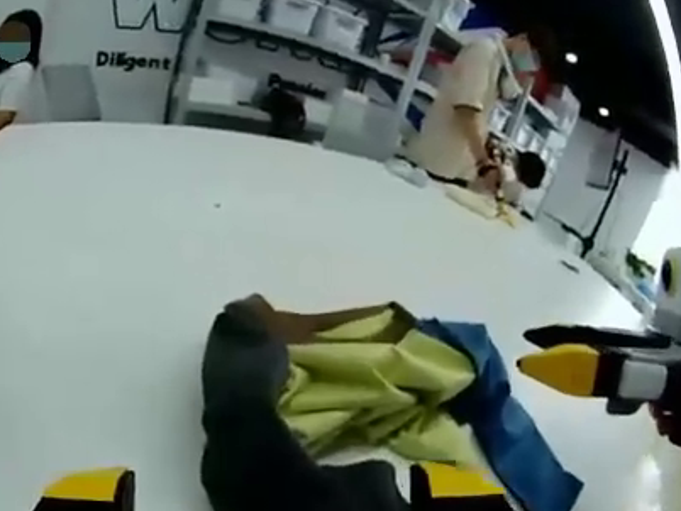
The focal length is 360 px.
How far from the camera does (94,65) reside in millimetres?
1740

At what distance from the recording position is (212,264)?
1.100 ft

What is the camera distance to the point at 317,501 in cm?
12.7

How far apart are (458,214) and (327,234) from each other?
0.644m

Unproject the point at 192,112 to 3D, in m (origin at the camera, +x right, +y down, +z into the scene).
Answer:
(-0.811, -0.862, 1.851)

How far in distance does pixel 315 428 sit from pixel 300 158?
2.659 ft

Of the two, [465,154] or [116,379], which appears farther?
[465,154]

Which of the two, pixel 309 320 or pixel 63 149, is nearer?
pixel 309 320

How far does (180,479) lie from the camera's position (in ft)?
0.478

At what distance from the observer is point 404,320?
286mm

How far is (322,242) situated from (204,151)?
0.404 m

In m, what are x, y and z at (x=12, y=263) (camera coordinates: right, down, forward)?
(-0.292, -0.007, 0.226)

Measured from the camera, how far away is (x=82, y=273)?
0.830ft

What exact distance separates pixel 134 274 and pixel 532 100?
4201 millimetres

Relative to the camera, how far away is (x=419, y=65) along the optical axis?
2366 mm

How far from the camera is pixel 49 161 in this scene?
0.451 metres

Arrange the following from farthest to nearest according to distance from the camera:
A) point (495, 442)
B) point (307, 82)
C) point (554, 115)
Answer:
1. point (554, 115)
2. point (307, 82)
3. point (495, 442)

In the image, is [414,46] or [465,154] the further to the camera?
[414,46]

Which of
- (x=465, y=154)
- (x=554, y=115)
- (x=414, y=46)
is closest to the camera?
(x=465, y=154)

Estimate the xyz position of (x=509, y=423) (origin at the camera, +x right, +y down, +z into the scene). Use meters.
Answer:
(0.152, 0.135, 0.261)

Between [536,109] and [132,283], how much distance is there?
14.233 ft

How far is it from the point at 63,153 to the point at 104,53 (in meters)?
2.003

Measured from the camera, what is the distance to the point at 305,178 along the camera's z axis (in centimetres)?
74.1
